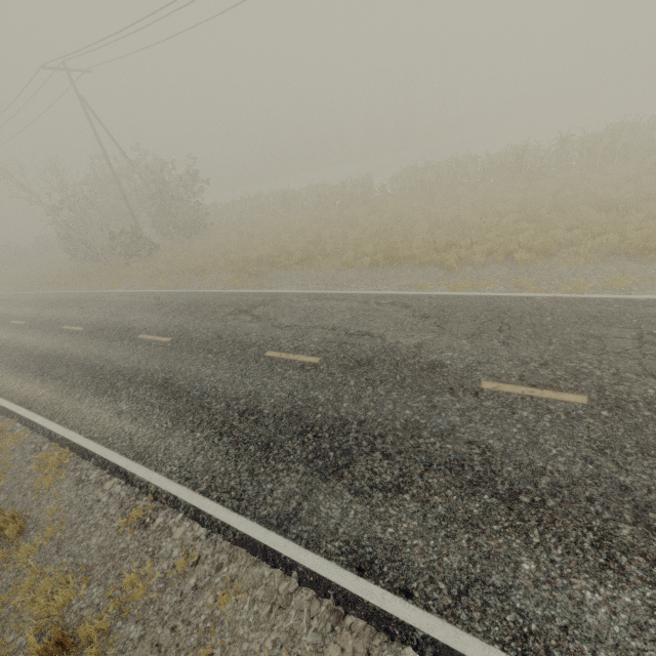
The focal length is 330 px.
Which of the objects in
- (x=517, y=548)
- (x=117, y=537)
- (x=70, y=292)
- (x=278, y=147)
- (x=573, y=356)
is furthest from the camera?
(x=278, y=147)

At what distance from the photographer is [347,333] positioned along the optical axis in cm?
841

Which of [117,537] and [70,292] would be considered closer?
[117,537]

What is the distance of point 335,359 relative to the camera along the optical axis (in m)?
7.57

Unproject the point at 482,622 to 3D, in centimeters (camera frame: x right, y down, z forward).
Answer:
(157, 301, 335)

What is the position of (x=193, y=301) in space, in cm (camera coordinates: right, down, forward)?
(-549, -106, 1336)

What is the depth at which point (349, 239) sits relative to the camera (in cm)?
1572

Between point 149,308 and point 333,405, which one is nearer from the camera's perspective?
point 333,405

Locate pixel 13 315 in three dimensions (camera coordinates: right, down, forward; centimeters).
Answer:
(-1760, -72, 1838)

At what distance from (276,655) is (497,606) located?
2.47 metres

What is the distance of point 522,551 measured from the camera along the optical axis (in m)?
3.72

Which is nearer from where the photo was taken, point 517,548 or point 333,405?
point 517,548

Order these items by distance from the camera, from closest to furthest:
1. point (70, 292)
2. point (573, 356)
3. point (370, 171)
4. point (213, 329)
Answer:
point (573, 356), point (213, 329), point (70, 292), point (370, 171)

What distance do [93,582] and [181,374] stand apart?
15.1ft

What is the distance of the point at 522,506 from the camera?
4.09 meters

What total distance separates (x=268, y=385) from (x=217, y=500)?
258cm

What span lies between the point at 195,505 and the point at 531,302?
818 centimetres

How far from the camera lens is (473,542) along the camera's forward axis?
12.8ft

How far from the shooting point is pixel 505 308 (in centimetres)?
781

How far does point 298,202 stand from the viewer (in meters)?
24.4
